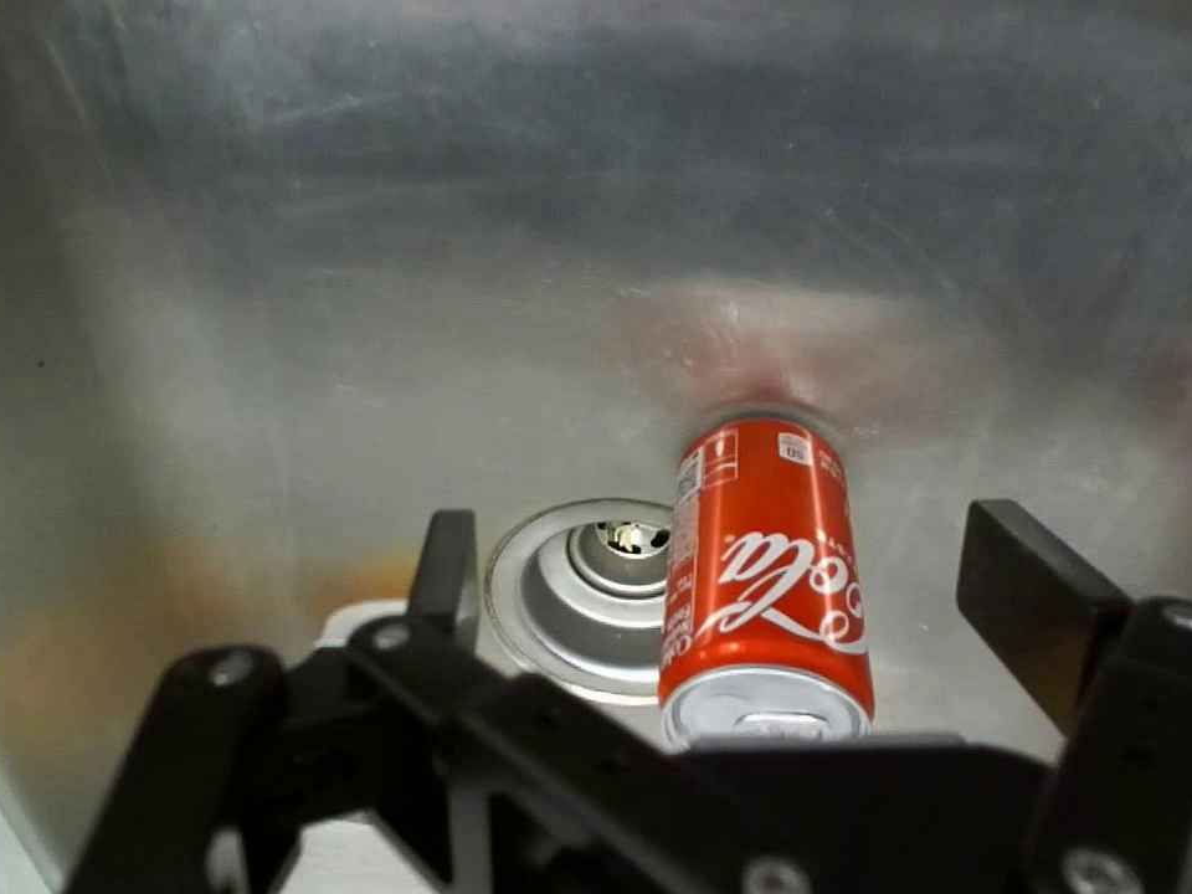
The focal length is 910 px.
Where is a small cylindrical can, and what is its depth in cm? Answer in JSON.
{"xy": [765, 678], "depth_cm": 22.6}
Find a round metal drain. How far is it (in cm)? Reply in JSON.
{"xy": [576, 573], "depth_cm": 40.8}
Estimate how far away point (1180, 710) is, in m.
0.09
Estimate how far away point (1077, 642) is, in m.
0.12
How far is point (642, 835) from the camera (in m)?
0.07
